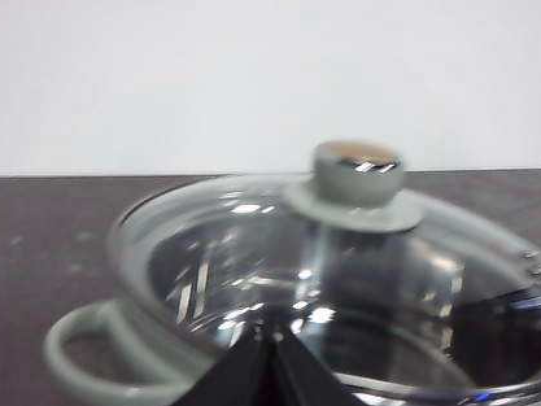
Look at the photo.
How far is the spot at pixel [537, 158] away from the spot at pixel [196, 352]? Report lengths in cm. Write numbers in words.
One hundred centimetres.

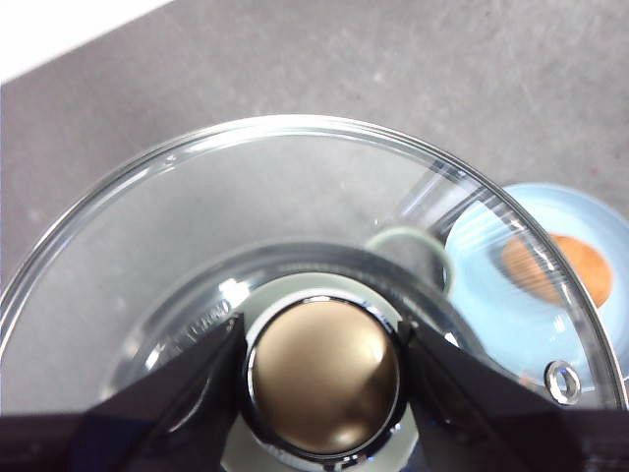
How far is the spot at pixel [199, 146] away from the spot at pixel [251, 394]? Report lengths in cm. Write numbers in words.
Eleven centimetres.

